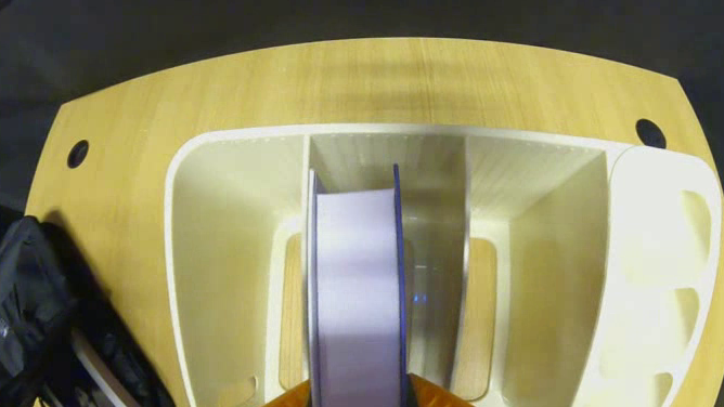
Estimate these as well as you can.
[request] In terms of distance to the camera, which is greater: pixel (136,173) or the book near (357,350)? Answer in JSON.
[reply] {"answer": "pixel (136,173)"}
[request] Compared with pixel (474,129), is pixel (211,207) farther from the camera? Answer in JSON.
[reply] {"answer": true}
[request] How much farther into the scene does pixel (251,214) lie than pixel (612,312) in metres? Answer in JSON.
[reply] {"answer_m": 0.139}
[request] How far is it from the book near (357,350) over to pixel (211,207) in metres? Answer in JSON.
[reply] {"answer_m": 0.149}
[request] At what distance from the camera does pixel (298,117) appear in metres? Answer in JSON.
[reply] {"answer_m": 0.378}
[request] Distance between pixel (251,214) and pixel (147,119) please
In metres, please. Answer in JSON.
[reply] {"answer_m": 0.293}
[request] Camera distance of pixel (147,119) in metres? Answer in JSON.
[reply] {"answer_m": 0.416}
